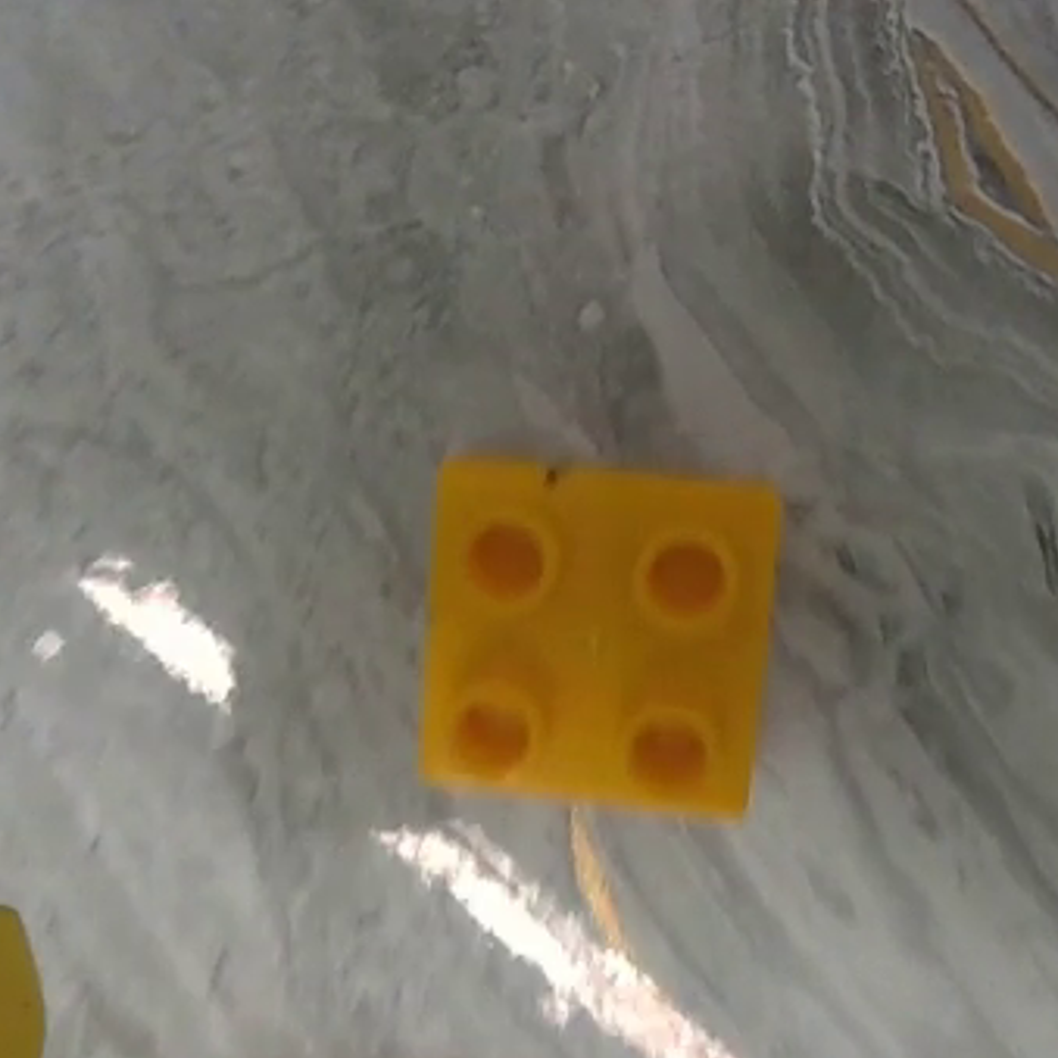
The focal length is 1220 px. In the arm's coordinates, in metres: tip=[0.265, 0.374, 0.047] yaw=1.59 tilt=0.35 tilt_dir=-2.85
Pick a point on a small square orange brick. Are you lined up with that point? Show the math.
Small square orange brick: pixel (600, 631)
Where the gripper would land: (639, 803)
Gap right in the picture ≈ -0.003 m
Gap up in the picture ≈ 0.020 m
Picture right, in the arm's axes = (cos(yaw), sin(yaw)) = (cos(1.59), sin(1.59)) = (-0.019, 1.000)
Picture up, in the arm's axes = (-sin(yaw), cos(yaw)) = (-1.000, -0.019)
Move = gap right × picture right + gap up × picture up = -0.003 × (-0.019, 1.000) + 0.020 × (-1.000, -0.019) = (-0.020, -0.003) m
New position = tip + move = (0.265, 0.374) + (-0.020, -0.003) = (0.245, 0.371) m
Length of the move = √((-0.020)² + (-0.003)²) = 0.02022 m
Lined up (within 0.02 m)? 0.02022 ≥ 0.02, so no
